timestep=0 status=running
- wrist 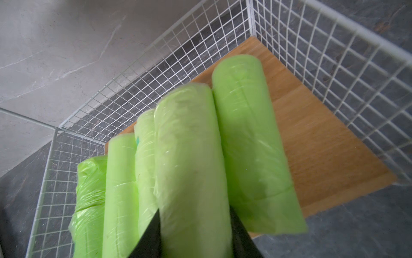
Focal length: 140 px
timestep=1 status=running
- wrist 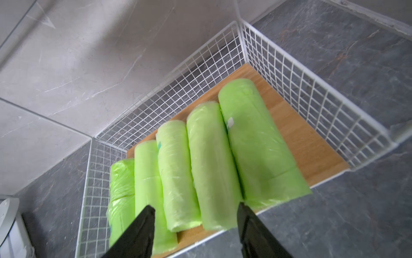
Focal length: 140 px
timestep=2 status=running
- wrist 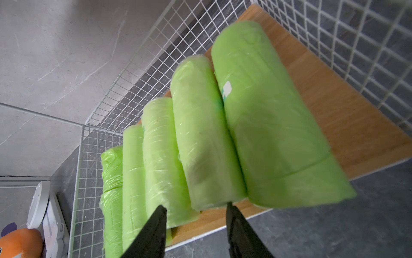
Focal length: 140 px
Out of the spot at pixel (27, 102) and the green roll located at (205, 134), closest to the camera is the green roll located at (205, 134).
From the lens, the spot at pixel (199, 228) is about 15.1 cm away.
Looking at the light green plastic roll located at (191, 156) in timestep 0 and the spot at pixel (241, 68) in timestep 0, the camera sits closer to the light green plastic roll located at (191, 156) in timestep 0.
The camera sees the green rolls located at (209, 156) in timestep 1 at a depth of 15.6 cm.
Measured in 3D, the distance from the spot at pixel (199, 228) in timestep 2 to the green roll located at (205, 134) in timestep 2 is 10.2 cm.
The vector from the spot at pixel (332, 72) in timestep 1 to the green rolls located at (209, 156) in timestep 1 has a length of 19.2 cm.
